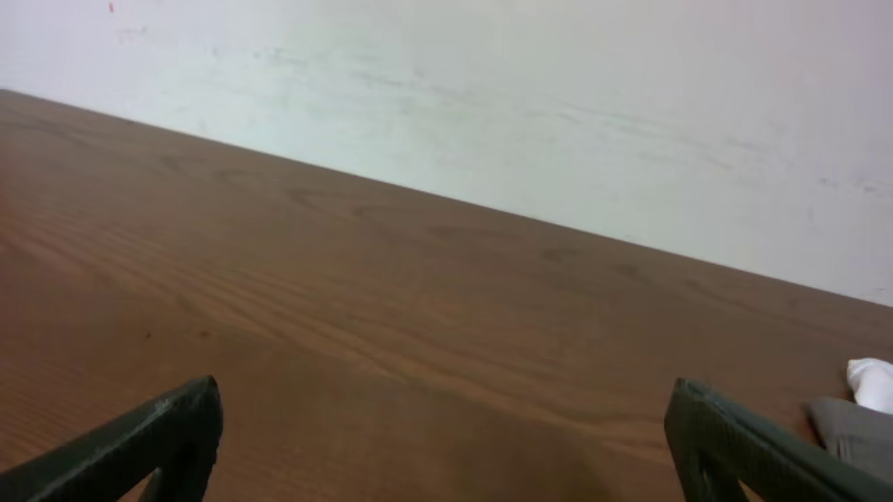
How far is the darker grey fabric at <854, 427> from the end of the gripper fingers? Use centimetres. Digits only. 38.9
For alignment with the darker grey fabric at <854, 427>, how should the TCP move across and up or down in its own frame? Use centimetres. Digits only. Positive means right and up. (29.8, -18.2)
